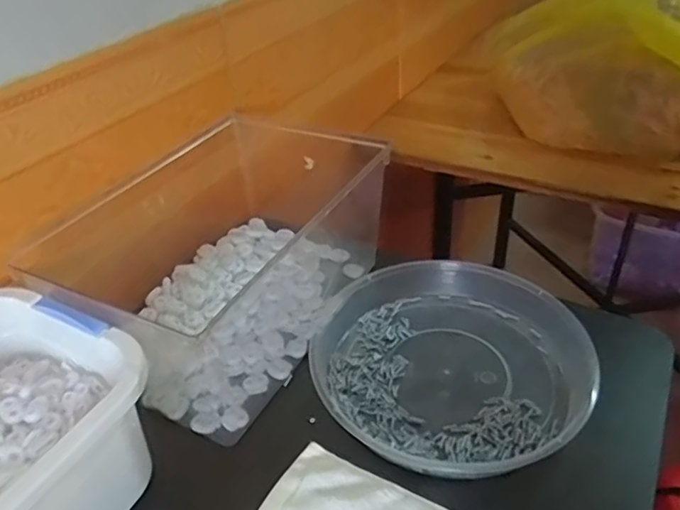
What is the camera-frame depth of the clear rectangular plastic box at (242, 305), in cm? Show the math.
Opposite edges: (390, 150), (142, 402)
True size parallel to the image plane ≈ 34.6 cm
Apparent size = √((390 - 142)² + (402 - 150)²) = 354 px
Focal length ≈ 560 px
Depth = focal length · true size / apparent size = 560 · 34.6 / 354 = 54.7 cm
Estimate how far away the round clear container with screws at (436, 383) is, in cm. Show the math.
Opposite edges: (308, 370), (600, 370)
True size parallel to the image plane ≈ 25.8 cm
Apparent size = 600 - 308 = 292 px
Depth = focal length · true size / apparent size = 560 · 25.8 / 292 = 49.5 cm
